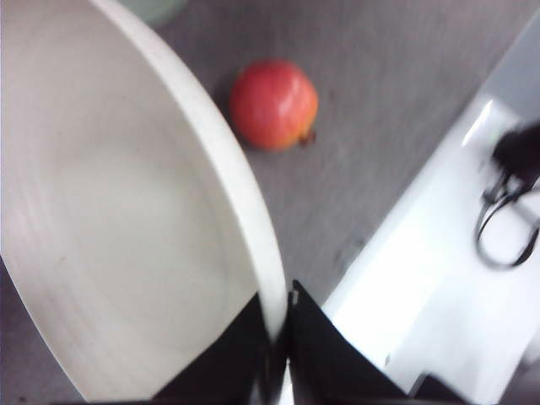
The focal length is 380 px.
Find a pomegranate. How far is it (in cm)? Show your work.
Location: (272, 101)
Opposite edges: (229, 104), (317, 104)
Size in pixels = 317 - 229 = 88 px
Physical size: about 7.9 cm
Depth = focal length * physical size / size in pixels = 380 * 7.9 / 88 = 34.1 cm
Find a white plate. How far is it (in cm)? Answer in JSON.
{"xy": [139, 244], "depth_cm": 16.8}
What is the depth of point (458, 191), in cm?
42.6
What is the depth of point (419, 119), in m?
0.432
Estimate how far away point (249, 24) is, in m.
0.406
